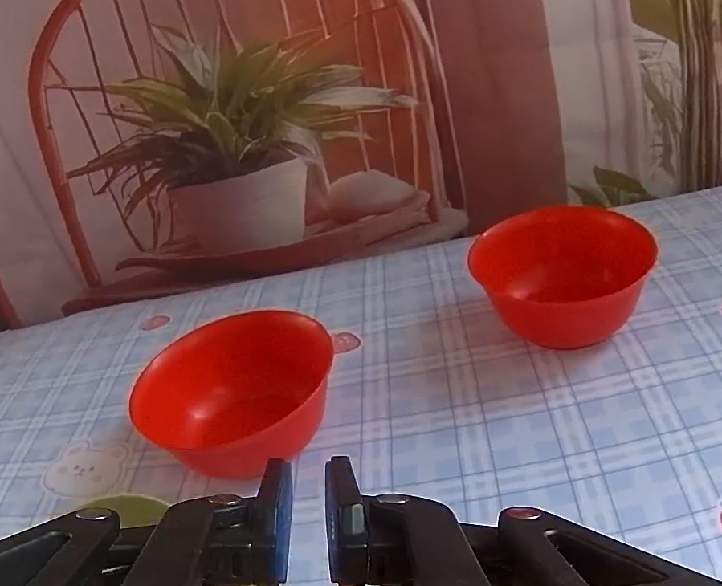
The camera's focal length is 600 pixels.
**Pixel <197, 400> and pixel <347, 550>: which of them is farther from the lens?**
pixel <197, 400>

**Find the distance between pixel <246, 225> and the camera. [metres] Just the number.**
0.593

**How far from the camera would you say pixel <23, 260> is in metres? Just the number.**
0.607

**I want to know how far pixel <241, 449> is from the camera. [metres] Just the number.**
0.275

**Distance, pixel <246, 225> to pixel <3, 315> in metres? Just the number.**
0.332

